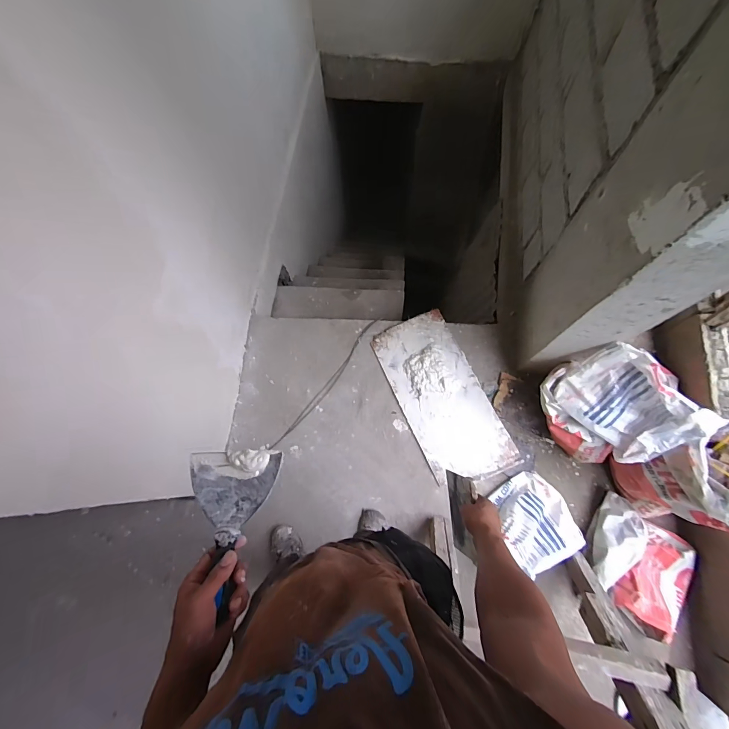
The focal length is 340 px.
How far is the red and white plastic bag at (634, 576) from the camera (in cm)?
120.9
